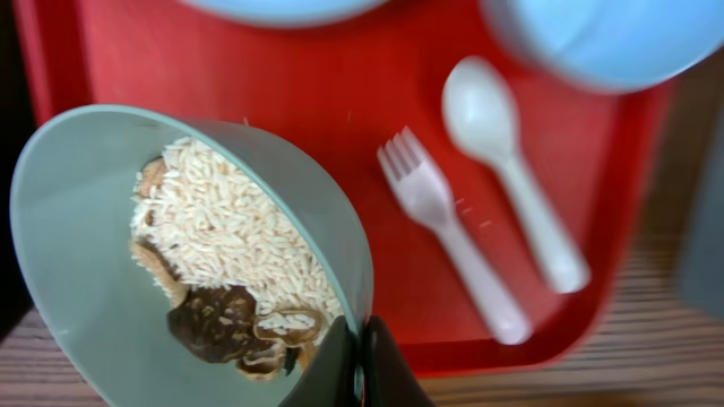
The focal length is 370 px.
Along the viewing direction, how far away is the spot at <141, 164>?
Estimated at 13.6 centimetres.

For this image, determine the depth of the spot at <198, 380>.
Depth: 14.0 centimetres.

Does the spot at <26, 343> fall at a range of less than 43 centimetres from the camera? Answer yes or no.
Yes

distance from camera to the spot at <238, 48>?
17.2 centimetres, roughly.

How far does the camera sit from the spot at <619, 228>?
21.2 centimetres from the camera.

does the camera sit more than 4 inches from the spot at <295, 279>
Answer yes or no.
Yes

